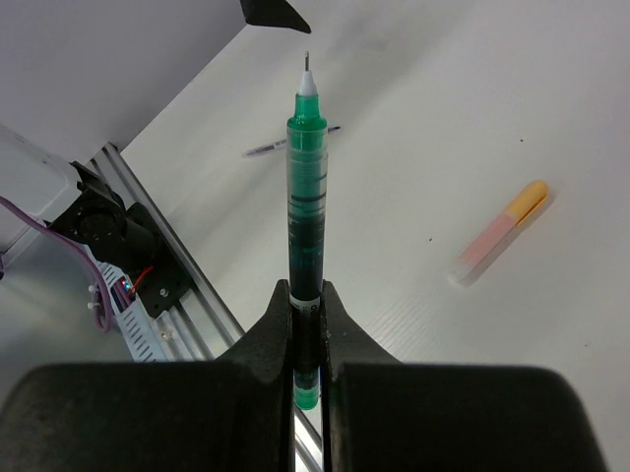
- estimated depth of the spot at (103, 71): 66 cm
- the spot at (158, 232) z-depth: 54 cm
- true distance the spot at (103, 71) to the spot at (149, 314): 45 cm
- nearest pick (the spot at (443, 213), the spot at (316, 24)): the spot at (443, 213)
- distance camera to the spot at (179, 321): 47 cm
